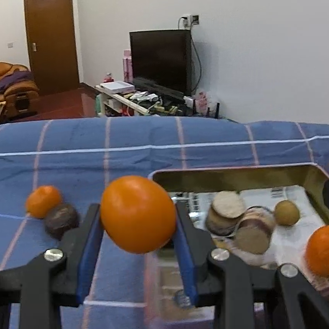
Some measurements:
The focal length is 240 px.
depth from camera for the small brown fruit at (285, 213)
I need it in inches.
8.3 inches.
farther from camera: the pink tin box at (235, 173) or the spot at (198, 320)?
The pink tin box at (235, 173).
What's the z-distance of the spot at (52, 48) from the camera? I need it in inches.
135.1 inches.
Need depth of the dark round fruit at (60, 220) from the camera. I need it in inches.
7.7 inches.
